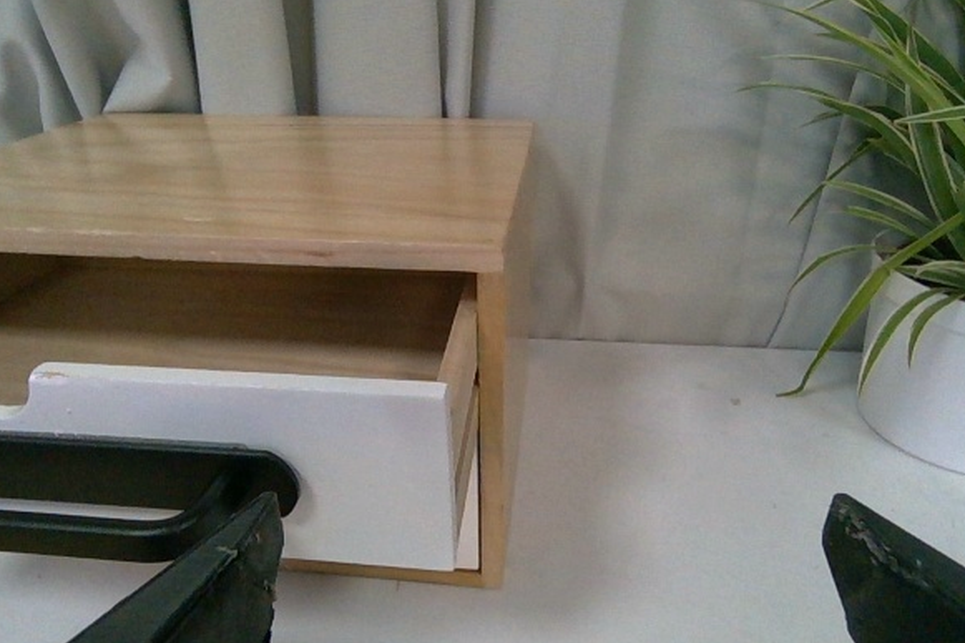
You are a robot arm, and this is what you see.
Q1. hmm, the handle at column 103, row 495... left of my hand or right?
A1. left

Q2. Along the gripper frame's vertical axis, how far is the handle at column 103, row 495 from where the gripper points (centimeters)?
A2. 9 cm down

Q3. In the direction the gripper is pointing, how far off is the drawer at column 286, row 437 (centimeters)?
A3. about 10 cm

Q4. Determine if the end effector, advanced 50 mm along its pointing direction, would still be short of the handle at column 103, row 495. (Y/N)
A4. Y

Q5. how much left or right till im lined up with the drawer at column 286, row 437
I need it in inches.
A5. 3 in to the left

